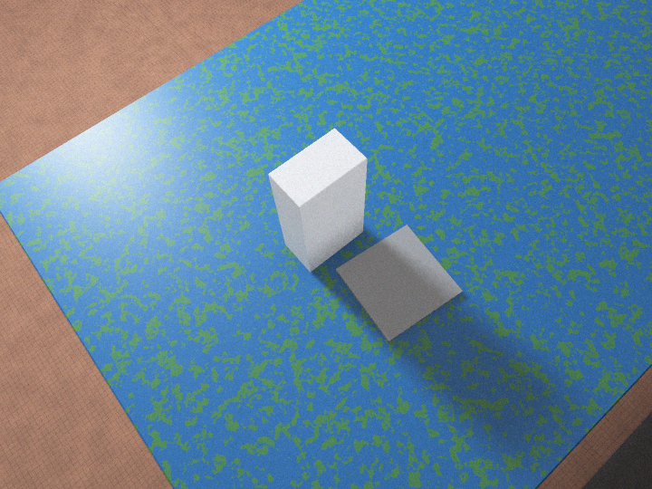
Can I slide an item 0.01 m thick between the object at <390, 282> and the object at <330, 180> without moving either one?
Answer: yep
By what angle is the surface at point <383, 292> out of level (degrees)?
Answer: 0
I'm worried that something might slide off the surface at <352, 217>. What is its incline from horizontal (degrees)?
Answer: 90
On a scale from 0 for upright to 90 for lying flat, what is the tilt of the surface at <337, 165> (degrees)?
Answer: 90
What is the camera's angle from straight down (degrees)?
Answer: 26
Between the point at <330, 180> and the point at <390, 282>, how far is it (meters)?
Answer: 0.18
